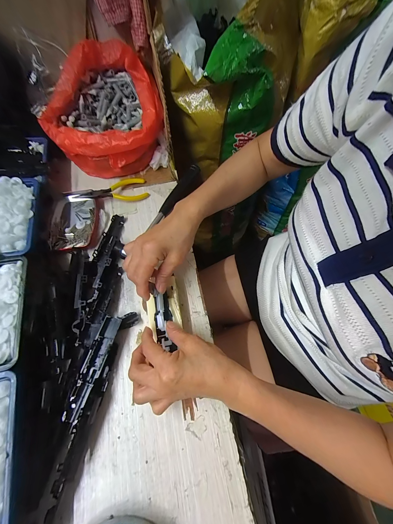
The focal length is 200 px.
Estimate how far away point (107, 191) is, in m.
0.367
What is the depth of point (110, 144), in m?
0.336
